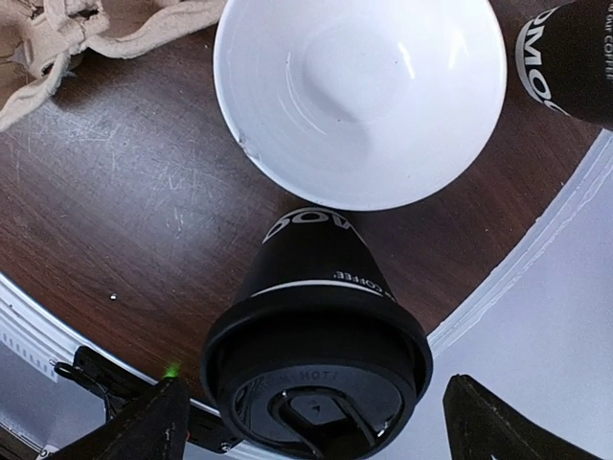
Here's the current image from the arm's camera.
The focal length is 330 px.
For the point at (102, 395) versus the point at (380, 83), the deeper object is the point at (102, 395).
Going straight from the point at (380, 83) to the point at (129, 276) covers 216 mm.
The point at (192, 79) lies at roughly 165 mm from the camera.
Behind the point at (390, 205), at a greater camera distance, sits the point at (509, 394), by 75 mm.
